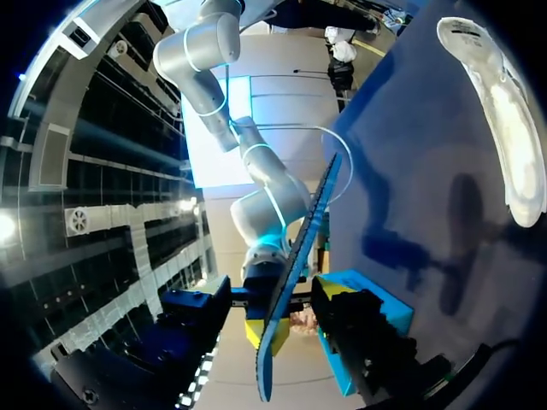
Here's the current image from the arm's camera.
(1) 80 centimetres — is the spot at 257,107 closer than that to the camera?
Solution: no
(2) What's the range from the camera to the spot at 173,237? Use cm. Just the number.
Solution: 439.4
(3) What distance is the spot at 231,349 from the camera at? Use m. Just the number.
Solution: 1.805
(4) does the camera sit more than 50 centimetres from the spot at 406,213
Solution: no
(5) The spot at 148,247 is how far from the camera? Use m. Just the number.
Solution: 3.439
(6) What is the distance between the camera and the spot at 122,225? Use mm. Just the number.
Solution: 2761
